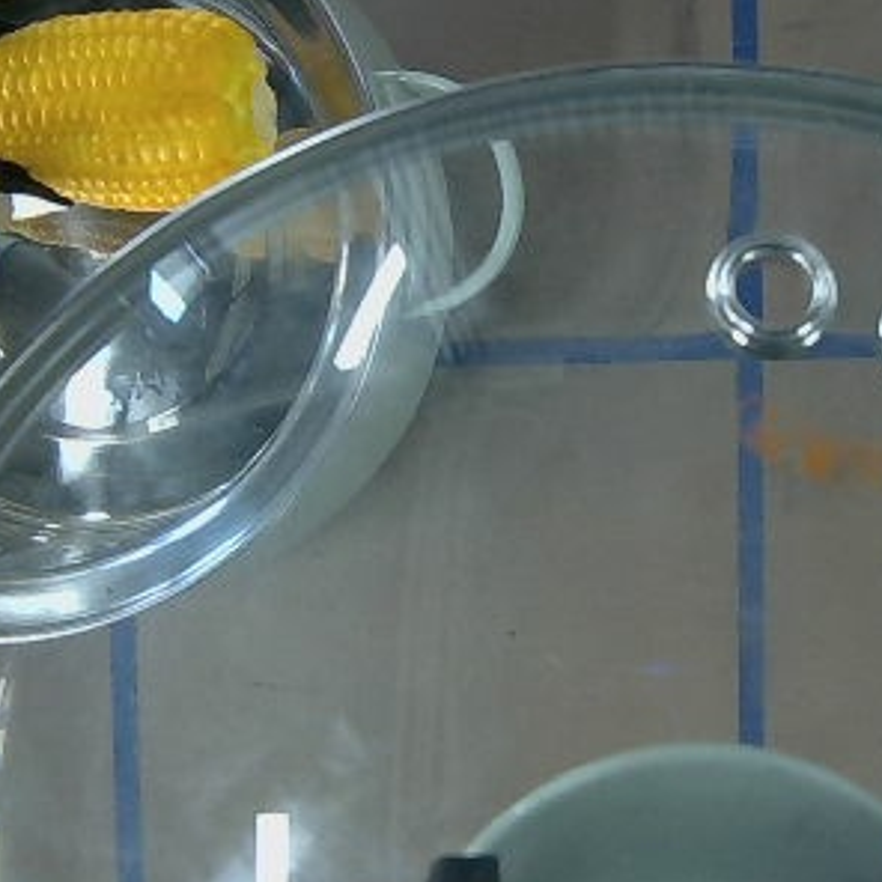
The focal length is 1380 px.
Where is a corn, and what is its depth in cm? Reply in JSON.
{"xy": [126, 108], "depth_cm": 36.2}
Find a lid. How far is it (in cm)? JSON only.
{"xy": [862, 436], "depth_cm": 49.8}
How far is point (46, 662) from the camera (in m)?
0.464
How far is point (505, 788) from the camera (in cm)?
49.6
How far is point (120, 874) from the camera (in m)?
0.496
